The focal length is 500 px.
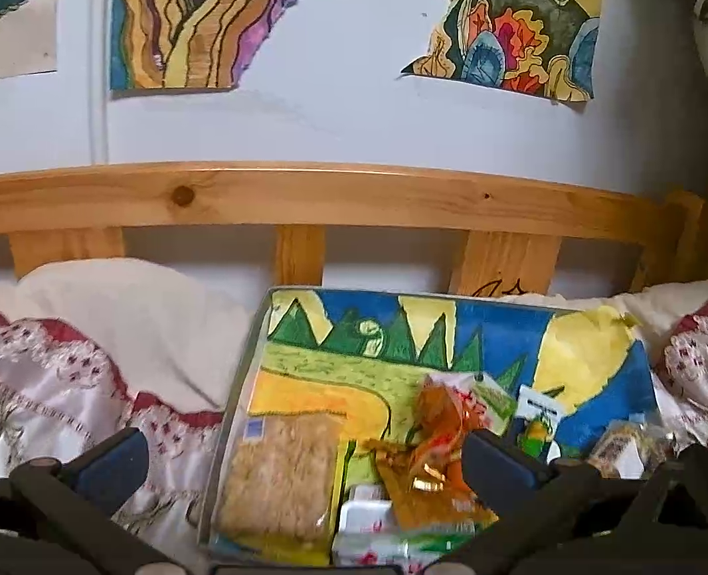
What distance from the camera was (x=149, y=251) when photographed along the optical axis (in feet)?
1.40

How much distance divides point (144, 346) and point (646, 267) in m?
0.59

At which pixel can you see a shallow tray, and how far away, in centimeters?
(241, 386), 37.9 centimeters

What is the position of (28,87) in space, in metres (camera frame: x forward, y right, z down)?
(0.378, -0.314, -0.204)

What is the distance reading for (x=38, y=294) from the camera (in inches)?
14.27

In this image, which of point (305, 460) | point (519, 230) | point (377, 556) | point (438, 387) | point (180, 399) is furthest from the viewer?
point (519, 230)

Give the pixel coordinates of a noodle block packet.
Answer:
(278, 477)

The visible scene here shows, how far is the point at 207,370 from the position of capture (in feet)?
1.33

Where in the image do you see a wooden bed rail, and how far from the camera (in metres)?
(275, 198), 0.425 metres

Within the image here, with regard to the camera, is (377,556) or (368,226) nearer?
(377,556)

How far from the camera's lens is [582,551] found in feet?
0.20

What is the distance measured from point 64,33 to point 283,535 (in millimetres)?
474

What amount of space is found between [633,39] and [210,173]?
0.52 meters

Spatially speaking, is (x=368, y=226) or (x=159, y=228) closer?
(x=159, y=228)

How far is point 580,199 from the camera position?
0.49 meters

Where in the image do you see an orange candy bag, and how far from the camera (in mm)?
(438,437), 333 mm

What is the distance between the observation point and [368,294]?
451 millimetres

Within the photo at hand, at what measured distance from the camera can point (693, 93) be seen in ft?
1.71

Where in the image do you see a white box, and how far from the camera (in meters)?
[368,524], 0.293 meters

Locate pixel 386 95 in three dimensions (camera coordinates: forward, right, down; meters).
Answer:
(0.471, 0.036, -0.194)

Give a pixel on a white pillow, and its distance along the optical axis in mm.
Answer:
[143, 310], 400 mm

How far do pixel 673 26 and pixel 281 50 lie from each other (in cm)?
50.4

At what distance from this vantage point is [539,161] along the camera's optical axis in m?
0.54
